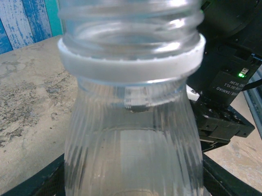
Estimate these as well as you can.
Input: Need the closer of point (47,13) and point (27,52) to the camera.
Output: Point (27,52)
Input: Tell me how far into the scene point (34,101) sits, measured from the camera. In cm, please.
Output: 32 centimetres
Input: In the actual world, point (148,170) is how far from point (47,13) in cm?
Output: 77 centimetres
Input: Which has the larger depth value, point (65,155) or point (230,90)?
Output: Point (230,90)
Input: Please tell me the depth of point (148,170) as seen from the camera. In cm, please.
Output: 7 centimetres
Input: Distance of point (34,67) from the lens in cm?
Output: 44 centimetres
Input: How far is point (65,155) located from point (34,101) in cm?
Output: 29 centimetres
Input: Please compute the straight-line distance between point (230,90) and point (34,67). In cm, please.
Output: 47 centimetres
